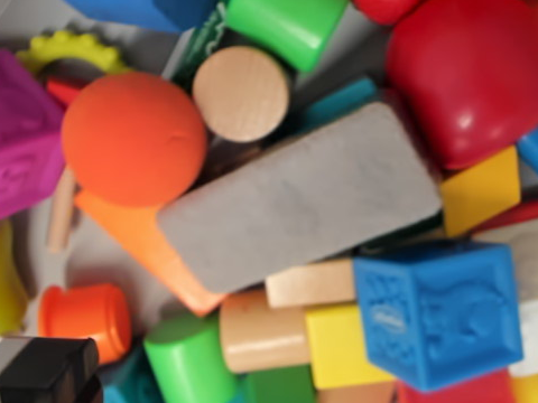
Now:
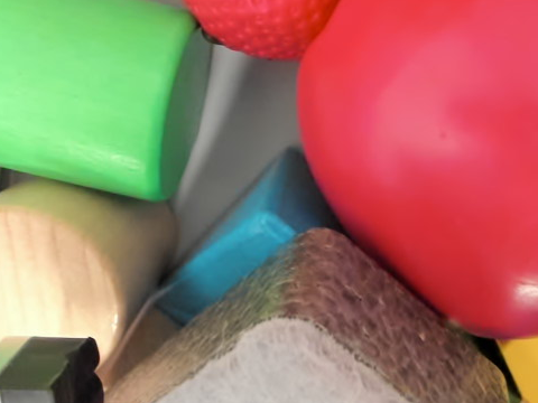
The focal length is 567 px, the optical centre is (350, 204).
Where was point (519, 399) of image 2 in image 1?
[441, 223]
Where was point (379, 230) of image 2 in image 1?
[412, 99]
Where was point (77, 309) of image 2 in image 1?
[265, 106]
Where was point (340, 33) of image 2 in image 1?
[419, 18]
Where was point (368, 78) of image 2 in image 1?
[425, 38]
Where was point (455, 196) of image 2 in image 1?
[446, 89]
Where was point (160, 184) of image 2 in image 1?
[315, 63]
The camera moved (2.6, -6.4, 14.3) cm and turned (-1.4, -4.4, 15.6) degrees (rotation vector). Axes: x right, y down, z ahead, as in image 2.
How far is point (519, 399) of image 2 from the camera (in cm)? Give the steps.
Match in image 1: (441, 223)
Lens distortion: small
With the camera's turn undone = (441, 223) rotated by (1.4, 4.4, -15.6) degrees = (486, 178)
Shift in y = 178 - 399 = -221 px
Pixels from centre = 178 - 204 = -26 px
Depth = (focal length × move down - pixels from centre × move ahead) / shift = (567 × (-6.4) - (-26) × 14.3) / (-221) = (-3628.8 - (-371.8)) / (-221) = -3257 / (-221) = 14.7 cm
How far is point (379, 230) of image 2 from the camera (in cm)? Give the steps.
Match in image 1: (412, 99)
Lens distortion: small
With the camera's turn undone = (412, 99) rotated by (1.4, 4.4, -15.6) degrees = (423, 65)
Shift in y = 65 - 230 = -165 px
Pixels from centre = 65 - 204 = -139 px
Depth = (focal length × move down - pixels from centre × move ahead) / shift = (567 × (-6.4) - (-139) × 14.3) / (-165) = (-3628.8 - (-1987.7)) / (-165) = -1641.1 / (-165) = 9.9 cm
